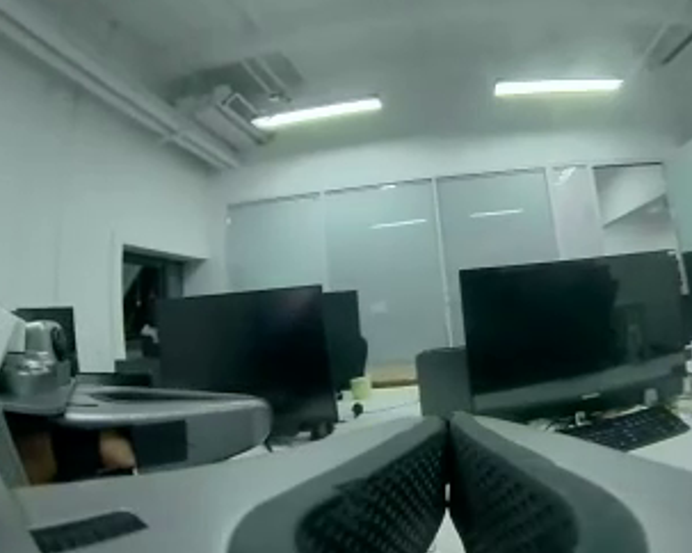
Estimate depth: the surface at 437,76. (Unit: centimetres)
Maybe 378.1 cm.
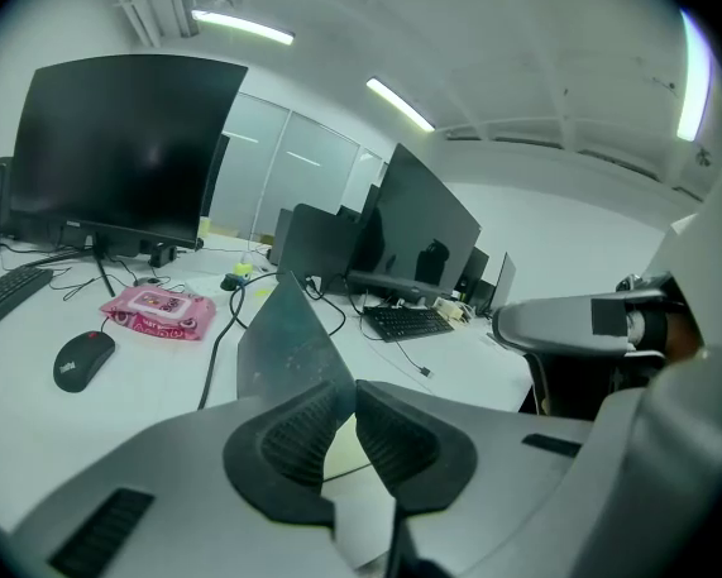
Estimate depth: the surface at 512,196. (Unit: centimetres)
Maybe 258.8 cm.
